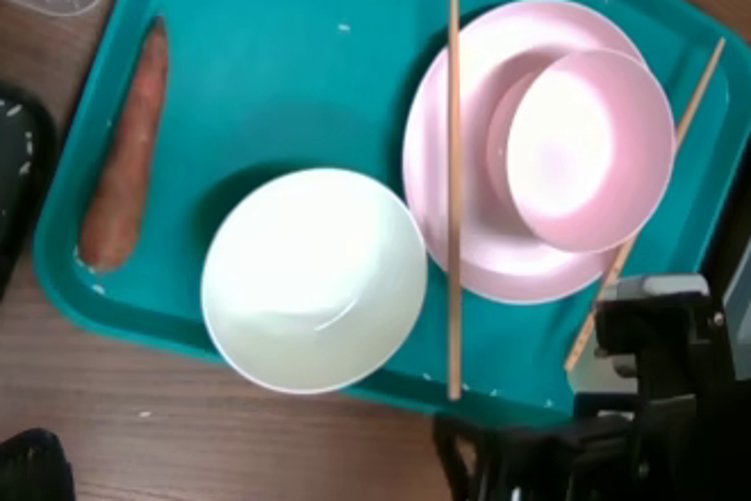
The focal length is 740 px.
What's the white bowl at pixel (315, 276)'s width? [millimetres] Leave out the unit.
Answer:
119
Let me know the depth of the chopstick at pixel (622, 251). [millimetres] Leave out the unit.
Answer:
482
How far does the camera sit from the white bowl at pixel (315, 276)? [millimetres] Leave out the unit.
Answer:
407
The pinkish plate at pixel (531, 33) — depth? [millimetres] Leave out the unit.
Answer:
443
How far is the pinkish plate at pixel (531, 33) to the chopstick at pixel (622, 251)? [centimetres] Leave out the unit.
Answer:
15
